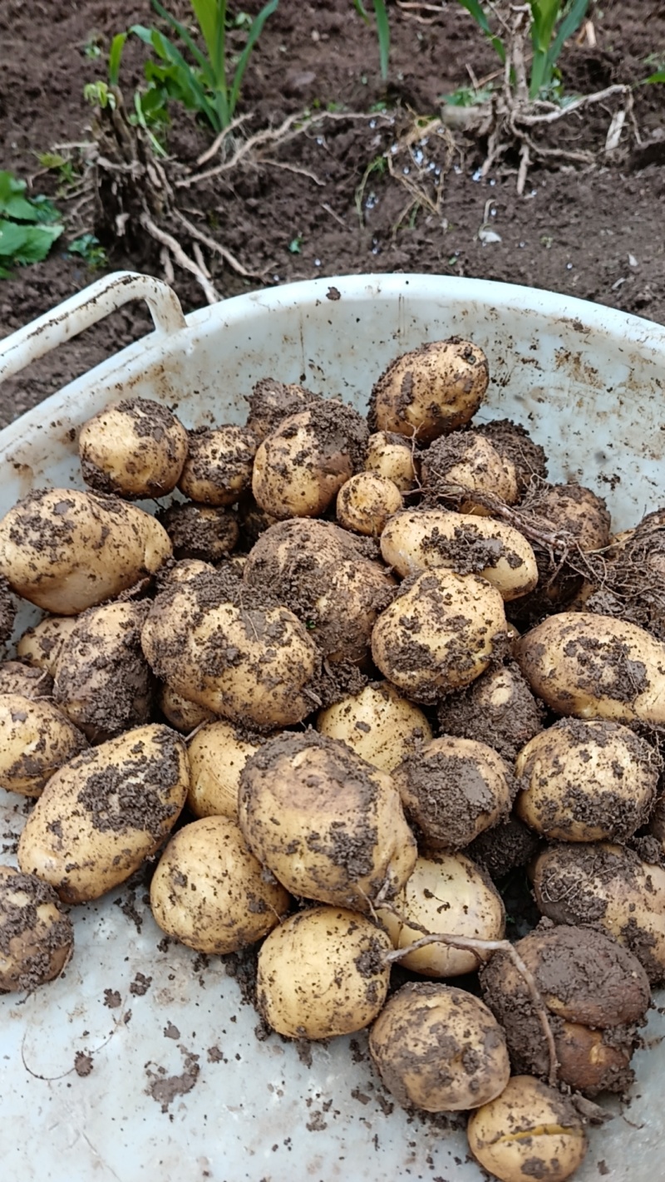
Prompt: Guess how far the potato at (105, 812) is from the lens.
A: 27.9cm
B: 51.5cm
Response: B

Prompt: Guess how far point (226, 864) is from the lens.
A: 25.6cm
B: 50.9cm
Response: B

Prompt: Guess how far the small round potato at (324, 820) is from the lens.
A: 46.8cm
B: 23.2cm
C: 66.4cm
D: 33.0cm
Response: A

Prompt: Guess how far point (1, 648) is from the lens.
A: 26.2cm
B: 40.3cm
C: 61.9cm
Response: C

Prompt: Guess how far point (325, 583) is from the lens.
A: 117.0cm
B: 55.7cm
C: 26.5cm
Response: B

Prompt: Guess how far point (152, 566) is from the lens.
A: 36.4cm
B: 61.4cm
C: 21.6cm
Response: B

